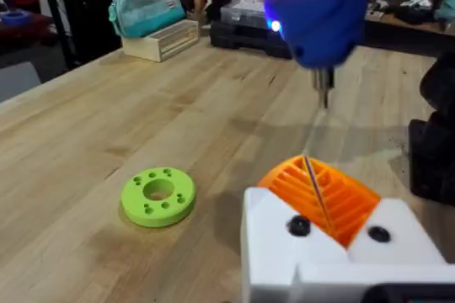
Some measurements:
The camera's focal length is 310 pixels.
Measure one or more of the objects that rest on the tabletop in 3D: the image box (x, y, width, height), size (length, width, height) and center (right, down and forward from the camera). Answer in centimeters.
1. green round disc: [121, 167, 74, 60], [8.2, 8.1, 2.2], [-8.3, 5.9, 37.5] cm

